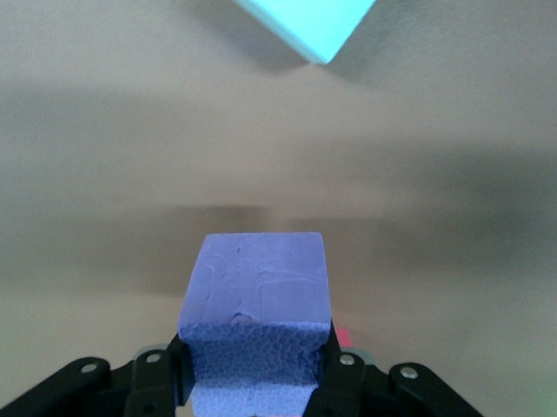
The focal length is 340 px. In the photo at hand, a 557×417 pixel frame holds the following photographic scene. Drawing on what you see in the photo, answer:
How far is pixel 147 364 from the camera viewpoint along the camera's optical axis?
0.111 m

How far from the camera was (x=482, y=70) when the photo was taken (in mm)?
201

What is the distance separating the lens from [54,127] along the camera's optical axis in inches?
8.17

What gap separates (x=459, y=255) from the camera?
25.2 centimetres

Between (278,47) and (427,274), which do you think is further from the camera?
(427,274)

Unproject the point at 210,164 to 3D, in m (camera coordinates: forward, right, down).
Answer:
(0.220, -0.046, -0.031)

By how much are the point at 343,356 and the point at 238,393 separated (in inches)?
1.86

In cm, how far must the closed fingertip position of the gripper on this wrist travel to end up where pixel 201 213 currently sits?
10.3

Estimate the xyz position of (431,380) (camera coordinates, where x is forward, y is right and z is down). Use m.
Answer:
(0.103, 0.046, 0.052)

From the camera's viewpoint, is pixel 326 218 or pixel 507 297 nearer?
pixel 326 218

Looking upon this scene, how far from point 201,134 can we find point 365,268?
0.152 m

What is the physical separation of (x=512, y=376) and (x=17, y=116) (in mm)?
438

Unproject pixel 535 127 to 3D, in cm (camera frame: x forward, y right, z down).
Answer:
(21.5, 16.4, -5.5)

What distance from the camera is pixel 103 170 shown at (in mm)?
219

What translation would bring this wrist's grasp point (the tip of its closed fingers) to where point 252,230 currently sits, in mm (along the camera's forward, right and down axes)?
(75, -10, -49)

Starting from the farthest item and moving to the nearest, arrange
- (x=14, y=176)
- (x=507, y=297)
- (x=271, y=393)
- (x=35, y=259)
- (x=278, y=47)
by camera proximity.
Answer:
(x=507, y=297) → (x=35, y=259) → (x=14, y=176) → (x=278, y=47) → (x=271, y=393)

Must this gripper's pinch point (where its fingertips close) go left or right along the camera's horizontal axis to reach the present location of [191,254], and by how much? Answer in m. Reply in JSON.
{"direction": "left", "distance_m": 0.055}

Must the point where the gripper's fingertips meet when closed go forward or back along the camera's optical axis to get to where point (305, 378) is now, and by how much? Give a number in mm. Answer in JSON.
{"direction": "back", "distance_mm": 34}

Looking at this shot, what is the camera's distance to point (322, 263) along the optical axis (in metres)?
0.146

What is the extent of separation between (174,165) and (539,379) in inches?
14.46

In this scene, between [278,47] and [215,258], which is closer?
[215,258]

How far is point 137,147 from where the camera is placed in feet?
0.702

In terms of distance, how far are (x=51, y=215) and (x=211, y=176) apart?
116 millimetres

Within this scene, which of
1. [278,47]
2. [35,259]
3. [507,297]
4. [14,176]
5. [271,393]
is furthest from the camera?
[507,297]

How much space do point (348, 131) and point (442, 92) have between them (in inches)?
2.40

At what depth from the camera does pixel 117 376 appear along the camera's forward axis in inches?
4.37

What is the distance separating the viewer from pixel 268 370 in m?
0.128
